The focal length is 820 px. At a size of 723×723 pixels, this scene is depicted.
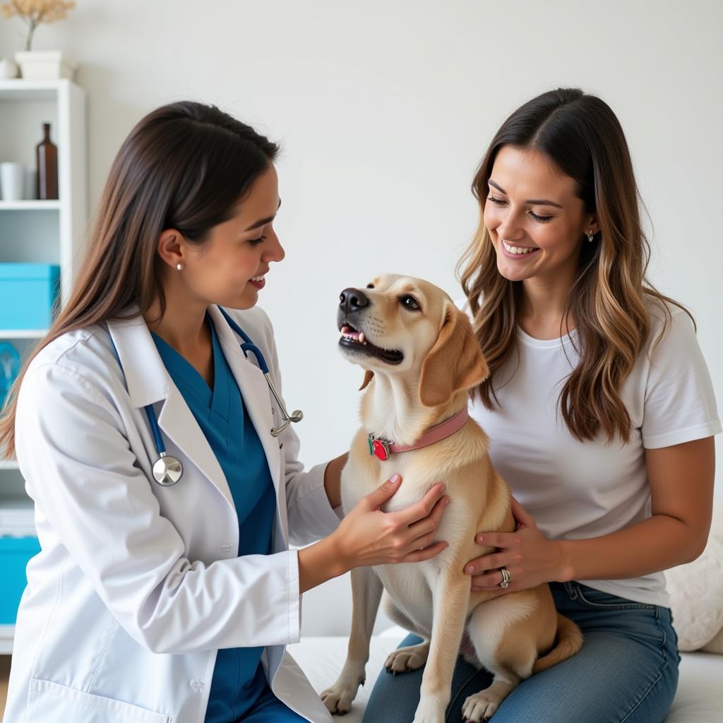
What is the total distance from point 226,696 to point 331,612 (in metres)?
1.92

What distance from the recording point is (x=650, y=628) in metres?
1.64

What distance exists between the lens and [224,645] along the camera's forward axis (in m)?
1.30

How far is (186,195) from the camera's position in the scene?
52.7 inches

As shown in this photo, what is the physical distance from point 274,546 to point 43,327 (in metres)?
1.87

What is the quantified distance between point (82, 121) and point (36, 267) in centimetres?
64

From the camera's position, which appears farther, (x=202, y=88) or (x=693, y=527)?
(x=202, y=88)

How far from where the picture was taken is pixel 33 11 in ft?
9.95

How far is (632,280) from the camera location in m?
1.67

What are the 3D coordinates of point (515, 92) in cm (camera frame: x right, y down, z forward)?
(57, -100, 305)

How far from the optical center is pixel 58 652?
1.31 meters

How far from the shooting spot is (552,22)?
300 cm

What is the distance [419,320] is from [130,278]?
0.52m

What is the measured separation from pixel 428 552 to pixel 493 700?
36 cm

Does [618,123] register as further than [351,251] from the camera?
No

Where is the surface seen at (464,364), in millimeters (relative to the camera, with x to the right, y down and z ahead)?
(191, 6, 1516)

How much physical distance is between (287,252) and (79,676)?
215 centimetres

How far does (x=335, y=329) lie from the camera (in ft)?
10.6

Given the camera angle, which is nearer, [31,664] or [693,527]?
[31,664]

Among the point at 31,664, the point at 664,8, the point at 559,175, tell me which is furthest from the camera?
the point at 664,8

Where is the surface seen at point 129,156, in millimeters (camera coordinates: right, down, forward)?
(-385, -341, 1361)

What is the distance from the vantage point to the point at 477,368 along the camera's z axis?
59.5 inches

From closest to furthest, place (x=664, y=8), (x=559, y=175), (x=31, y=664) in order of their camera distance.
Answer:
(x=31, y=664) → (x=559, y=175) → (x=664, y=8)
